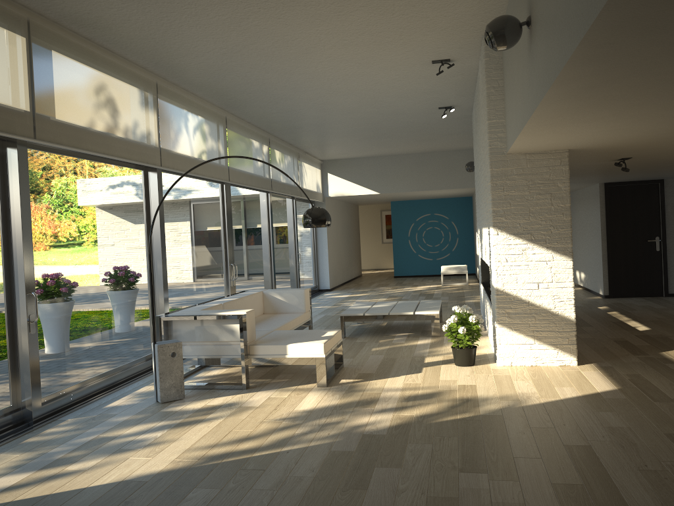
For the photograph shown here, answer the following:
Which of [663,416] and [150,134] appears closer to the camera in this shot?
[663,416]

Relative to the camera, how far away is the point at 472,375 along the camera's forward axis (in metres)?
5.12

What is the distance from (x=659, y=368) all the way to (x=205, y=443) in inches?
152

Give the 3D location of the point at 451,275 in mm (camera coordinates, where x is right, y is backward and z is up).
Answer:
(3230, -16415, -831)

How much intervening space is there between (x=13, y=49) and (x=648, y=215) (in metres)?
9.41

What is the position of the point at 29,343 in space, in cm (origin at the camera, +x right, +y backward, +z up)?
(-227, -430, -72)

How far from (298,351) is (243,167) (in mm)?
4201

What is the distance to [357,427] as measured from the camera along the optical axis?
387cm

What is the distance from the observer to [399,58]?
5.94 metres

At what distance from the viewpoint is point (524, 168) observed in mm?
5320

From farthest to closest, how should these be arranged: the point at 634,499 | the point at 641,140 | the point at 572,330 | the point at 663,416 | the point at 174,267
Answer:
the point at 174,267 → the point at 572,330 → the point at 641,140 → the point at 663,416 → the point at 634,499

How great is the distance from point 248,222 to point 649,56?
22.8ft

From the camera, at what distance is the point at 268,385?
201 inches

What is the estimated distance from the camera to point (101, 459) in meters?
3.53

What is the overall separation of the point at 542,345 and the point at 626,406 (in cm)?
130

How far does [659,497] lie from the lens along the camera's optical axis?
8.82 feet

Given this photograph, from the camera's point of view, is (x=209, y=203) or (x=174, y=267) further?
(x=209, y=203)

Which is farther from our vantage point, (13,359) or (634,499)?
(13,359)

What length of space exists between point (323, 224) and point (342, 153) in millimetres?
7255

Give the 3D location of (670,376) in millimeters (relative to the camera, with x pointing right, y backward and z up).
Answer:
(2719, -4761, -1068)

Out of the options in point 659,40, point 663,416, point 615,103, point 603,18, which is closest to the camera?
point 603,18

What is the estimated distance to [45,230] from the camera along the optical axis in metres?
4.59

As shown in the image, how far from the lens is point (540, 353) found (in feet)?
17.5
